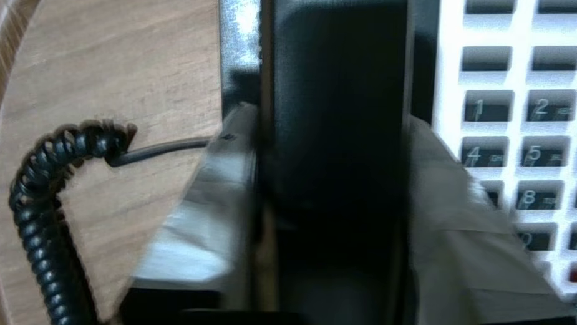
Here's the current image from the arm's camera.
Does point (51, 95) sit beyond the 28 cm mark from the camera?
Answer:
Nope
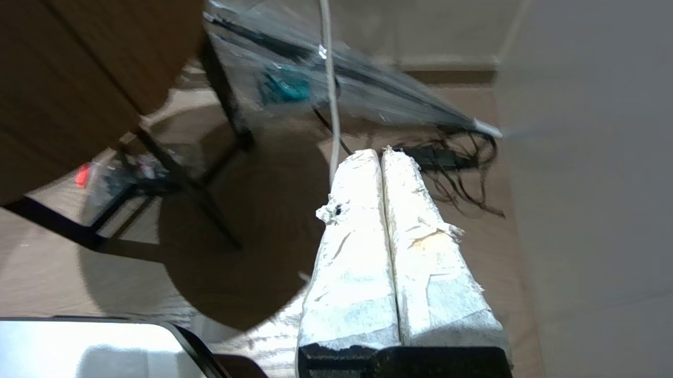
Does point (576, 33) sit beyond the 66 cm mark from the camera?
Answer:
Nope
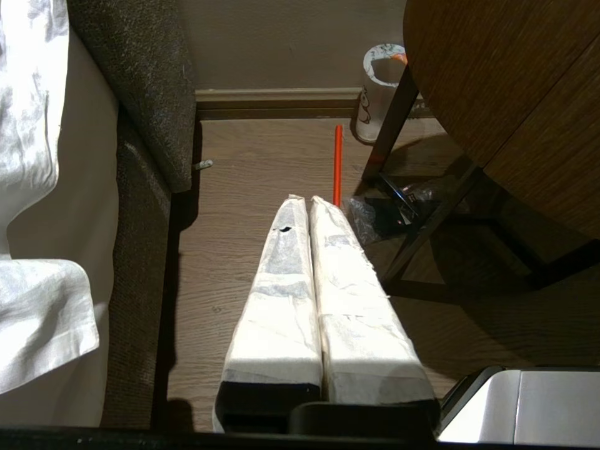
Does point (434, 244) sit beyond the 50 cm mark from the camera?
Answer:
Yep
